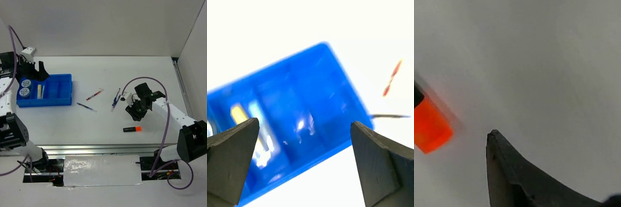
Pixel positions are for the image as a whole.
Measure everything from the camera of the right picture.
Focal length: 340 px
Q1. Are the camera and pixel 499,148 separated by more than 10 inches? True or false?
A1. false

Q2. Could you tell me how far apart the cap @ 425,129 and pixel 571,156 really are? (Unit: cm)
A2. approx. 10.6 centimeters

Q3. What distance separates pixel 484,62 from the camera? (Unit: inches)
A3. approx. 8.1 inches

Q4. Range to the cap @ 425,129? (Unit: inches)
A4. approx. 8.3 inches

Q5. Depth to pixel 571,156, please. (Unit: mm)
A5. approx. 252 millimeters

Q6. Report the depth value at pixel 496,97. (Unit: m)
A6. approx. 0.221 meters

